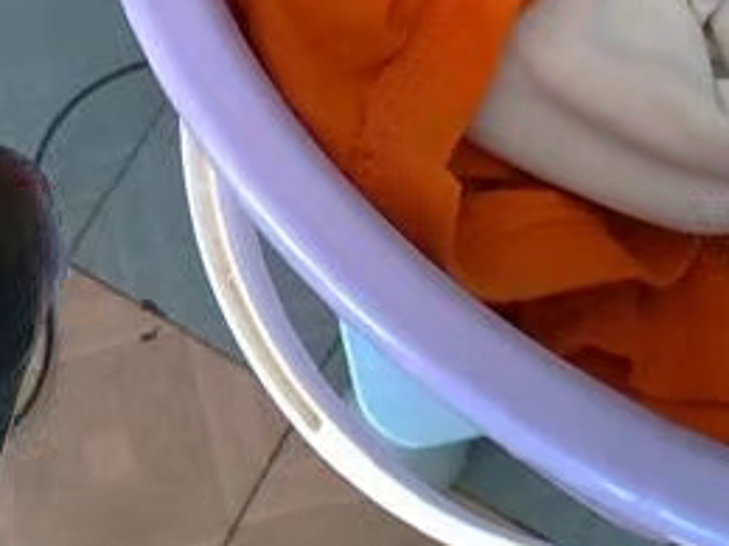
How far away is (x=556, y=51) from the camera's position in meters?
0.224

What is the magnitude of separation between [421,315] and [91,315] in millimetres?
646

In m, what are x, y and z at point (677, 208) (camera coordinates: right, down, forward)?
(0.063, -0.013, 0.229)

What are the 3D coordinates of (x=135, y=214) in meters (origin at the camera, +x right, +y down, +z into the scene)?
(-0.162, -0.042, 0.792)

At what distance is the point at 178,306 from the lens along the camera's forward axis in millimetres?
782

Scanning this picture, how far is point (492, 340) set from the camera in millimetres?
166

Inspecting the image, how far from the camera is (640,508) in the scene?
0.532ft

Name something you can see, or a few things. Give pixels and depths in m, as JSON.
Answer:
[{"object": "white stand", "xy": [382, 469], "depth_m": 0.209}]

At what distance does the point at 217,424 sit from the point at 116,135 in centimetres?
21.6

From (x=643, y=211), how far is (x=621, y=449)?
8.1 centimetres

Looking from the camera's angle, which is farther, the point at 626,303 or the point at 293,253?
the point at 626,303

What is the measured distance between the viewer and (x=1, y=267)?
9.0 cm

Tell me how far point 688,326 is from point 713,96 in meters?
0.051

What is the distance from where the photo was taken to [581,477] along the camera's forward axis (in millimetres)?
163

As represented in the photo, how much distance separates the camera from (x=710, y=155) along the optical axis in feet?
0.734

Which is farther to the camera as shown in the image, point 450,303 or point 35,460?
point 35,460

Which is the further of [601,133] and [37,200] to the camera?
[601,133]

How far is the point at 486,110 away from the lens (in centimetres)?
22.7
